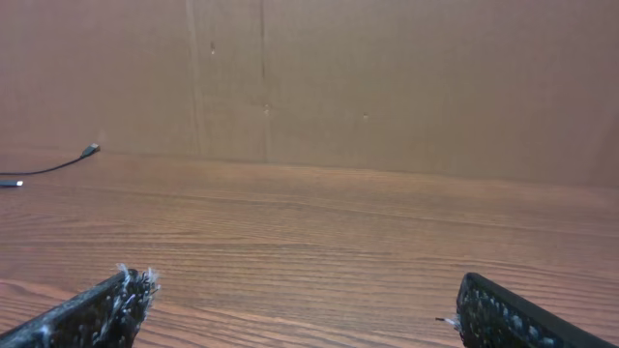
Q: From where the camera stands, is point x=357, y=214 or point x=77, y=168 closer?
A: Point x=357, y=214.
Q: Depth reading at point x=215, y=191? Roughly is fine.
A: I'd say 542 mm.
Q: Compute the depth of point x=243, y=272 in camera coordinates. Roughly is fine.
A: It's about 365 mm away.
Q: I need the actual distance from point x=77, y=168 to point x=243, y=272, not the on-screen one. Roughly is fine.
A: Close to 484 mm.
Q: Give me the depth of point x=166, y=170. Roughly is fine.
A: It's roughly 620 mm from the lens.
